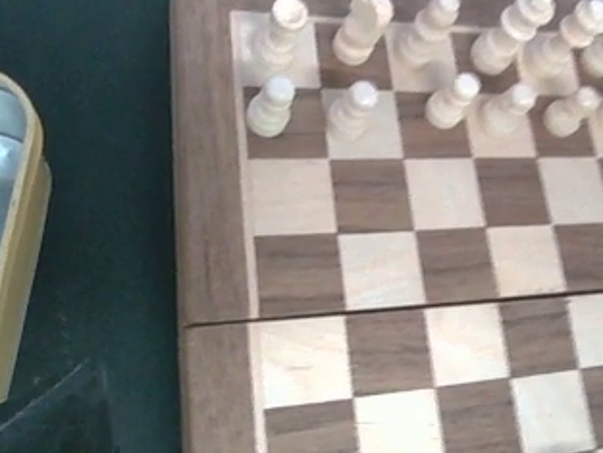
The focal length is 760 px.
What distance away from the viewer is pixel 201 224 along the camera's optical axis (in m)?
0.27

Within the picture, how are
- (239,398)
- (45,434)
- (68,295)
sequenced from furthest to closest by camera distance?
(68,295)
(239,398)
(45,434)

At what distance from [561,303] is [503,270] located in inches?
1.08

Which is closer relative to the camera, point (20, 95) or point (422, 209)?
point (20, 95)

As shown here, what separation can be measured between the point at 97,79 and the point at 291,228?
0.325ft

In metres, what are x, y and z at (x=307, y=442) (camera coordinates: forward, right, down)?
(0.258, 0.003, 0.071)

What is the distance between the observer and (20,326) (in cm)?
26.9

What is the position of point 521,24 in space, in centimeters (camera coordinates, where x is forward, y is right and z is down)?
(28.5, 8.6, -8.0)

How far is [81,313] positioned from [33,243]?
1.21 inches

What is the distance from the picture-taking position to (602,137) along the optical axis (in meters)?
0.32

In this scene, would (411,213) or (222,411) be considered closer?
(222,411)

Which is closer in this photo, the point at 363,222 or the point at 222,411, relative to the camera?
the point at 222,411

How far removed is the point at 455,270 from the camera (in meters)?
0.29

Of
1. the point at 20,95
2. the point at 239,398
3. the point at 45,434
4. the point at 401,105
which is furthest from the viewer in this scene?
the point at 401,105

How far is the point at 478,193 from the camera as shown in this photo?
11.78 inches

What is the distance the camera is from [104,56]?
0.31 meters

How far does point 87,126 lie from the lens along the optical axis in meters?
0.30

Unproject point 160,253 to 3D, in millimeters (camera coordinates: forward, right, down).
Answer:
(291, -51, 9)

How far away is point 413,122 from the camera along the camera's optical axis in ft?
0.99

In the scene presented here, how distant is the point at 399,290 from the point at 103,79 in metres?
0.14

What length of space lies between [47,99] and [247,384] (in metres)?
0.13

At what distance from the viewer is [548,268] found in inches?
11.66
